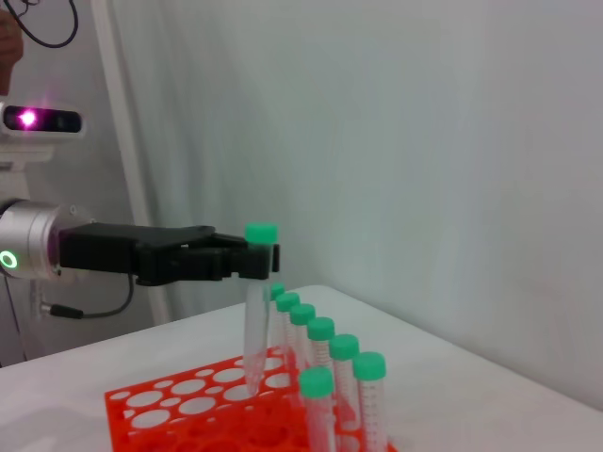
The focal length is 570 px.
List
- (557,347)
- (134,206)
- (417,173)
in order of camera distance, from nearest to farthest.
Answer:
1. (557,347)
2. (417,173)
3. (134,206)

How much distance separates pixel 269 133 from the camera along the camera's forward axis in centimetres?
92.8

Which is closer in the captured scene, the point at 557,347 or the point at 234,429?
the point at 234,429

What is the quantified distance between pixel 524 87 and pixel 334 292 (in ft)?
1.40

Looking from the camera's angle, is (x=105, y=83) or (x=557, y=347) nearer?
(x=557, y=347)

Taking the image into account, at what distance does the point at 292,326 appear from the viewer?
1.533 feet

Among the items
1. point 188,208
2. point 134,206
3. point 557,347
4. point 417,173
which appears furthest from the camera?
point 134,206

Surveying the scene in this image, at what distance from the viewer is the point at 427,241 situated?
0.65 metres

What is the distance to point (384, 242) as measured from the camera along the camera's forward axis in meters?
0.72

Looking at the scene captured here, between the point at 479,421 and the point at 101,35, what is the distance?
4.972ft

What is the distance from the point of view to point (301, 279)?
937 mm

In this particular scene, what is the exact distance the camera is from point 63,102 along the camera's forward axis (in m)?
1.63

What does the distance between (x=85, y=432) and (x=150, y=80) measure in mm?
1079

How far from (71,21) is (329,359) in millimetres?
1513

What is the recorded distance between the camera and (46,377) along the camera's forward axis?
63.3 cm

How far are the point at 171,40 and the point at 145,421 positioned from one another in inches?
37.85

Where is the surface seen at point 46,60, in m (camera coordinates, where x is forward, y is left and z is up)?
(1.595, 0.723, 0.463)

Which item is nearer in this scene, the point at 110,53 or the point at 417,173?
the point at 417,173

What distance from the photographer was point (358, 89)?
2.296 feet

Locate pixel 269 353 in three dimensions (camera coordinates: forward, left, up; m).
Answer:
(0.527, 0.035, -0.116)

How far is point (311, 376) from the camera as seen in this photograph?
1.108 feet

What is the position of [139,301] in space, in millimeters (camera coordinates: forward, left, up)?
(1766, 518, -229)

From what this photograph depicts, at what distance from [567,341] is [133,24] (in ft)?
4.28
